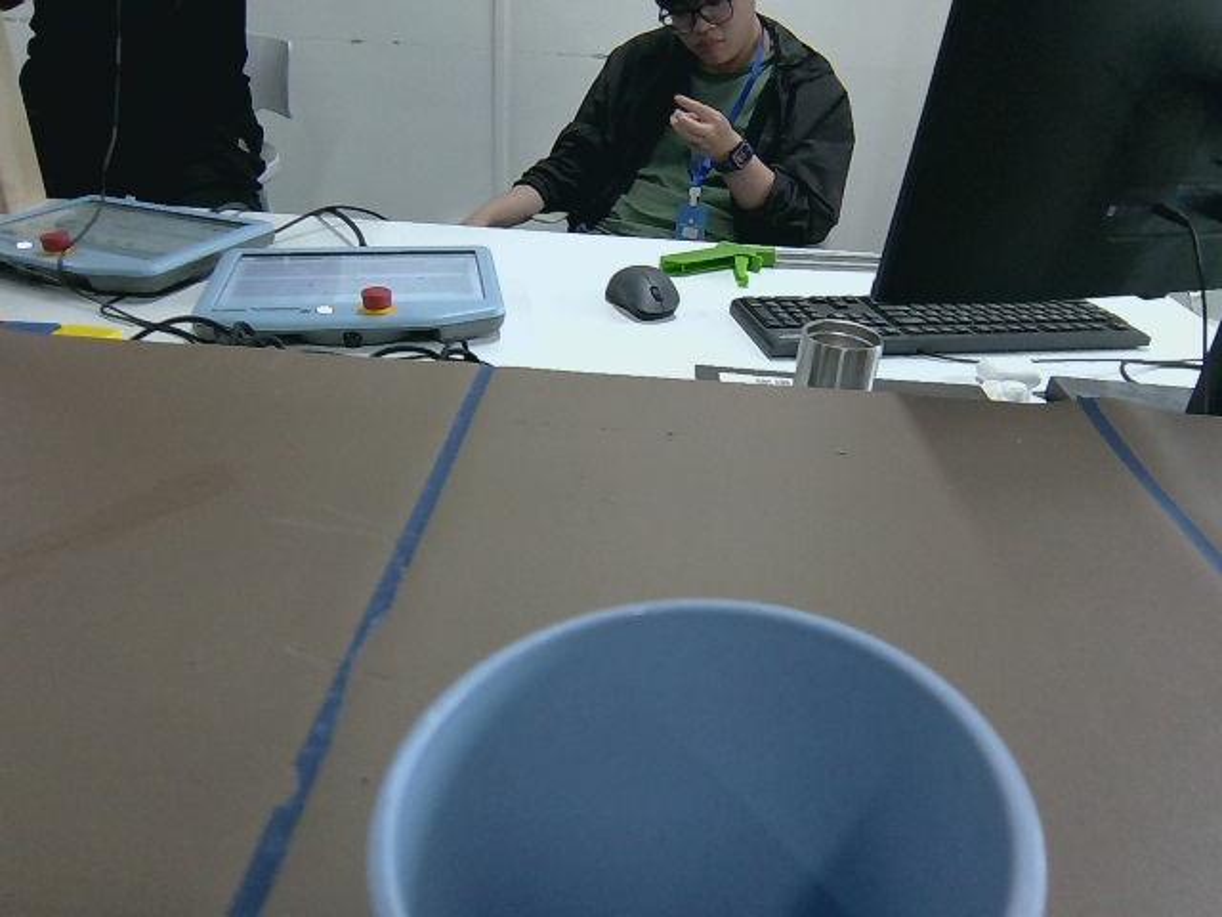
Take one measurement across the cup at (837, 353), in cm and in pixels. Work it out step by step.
Real size: about 5.6 cm
Edges: (796, 351), (878, 356)
Size in pixels = sqrt((878 - 796)^2 + (356 - 351)^2) = 82 px
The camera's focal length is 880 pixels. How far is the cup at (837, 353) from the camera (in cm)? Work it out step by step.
Distance from the camera = focal length * real size / size in pixels = 880 * 5.6 / 82 = 60.1 cm
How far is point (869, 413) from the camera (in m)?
0.57
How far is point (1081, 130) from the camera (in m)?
0.61
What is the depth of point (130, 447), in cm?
47.7
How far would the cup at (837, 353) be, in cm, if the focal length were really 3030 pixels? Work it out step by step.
Distance from the camera = focal length * real size / size in pixels = 3030 * 5.6 / 82 = 206.9 cm
